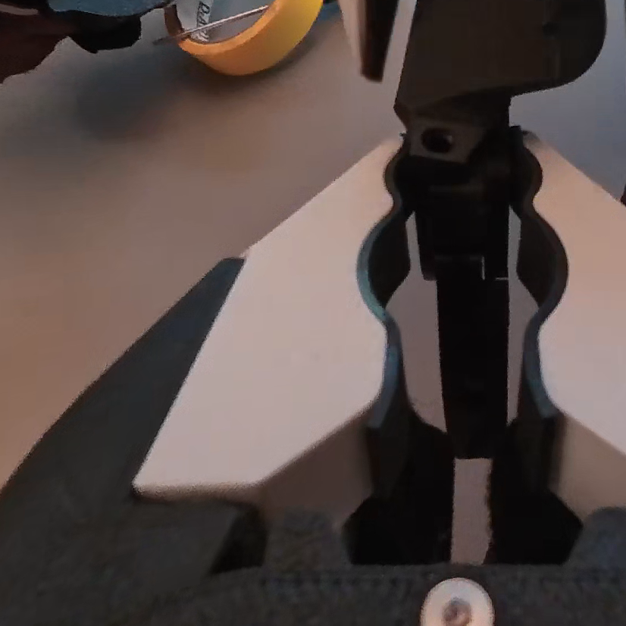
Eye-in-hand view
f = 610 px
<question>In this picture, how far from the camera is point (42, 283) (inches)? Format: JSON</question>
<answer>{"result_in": 14.1}</answer>
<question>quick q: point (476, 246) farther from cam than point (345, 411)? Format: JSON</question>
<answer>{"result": true}</answer>
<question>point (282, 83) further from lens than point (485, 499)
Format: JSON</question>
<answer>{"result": true}</answer>
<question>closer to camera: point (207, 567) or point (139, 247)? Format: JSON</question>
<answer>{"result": "point (207, 567)"}</answer>
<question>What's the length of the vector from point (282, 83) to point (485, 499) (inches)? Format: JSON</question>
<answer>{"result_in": 9.6}</answer>
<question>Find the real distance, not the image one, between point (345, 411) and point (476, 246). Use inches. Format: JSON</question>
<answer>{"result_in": 2.1}</answer>
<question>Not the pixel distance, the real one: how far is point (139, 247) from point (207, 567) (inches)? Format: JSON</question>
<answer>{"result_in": 11.6}</answer>
